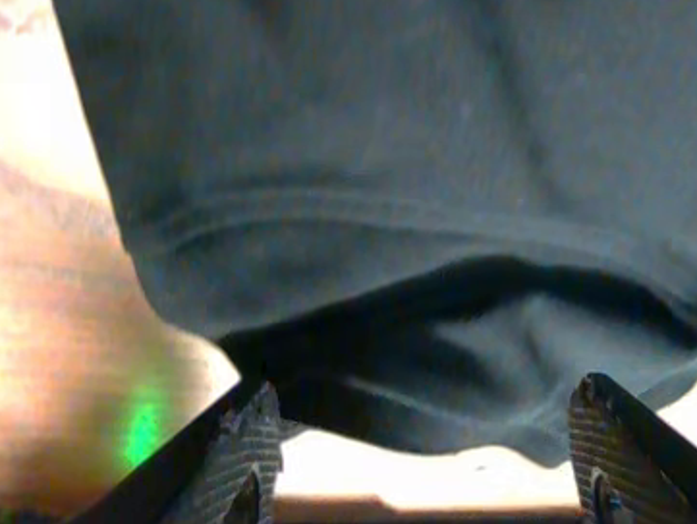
Operator: State the distance between the gripper fingertips and the garment at (576, 68).
Robot: 8.5 centimeters
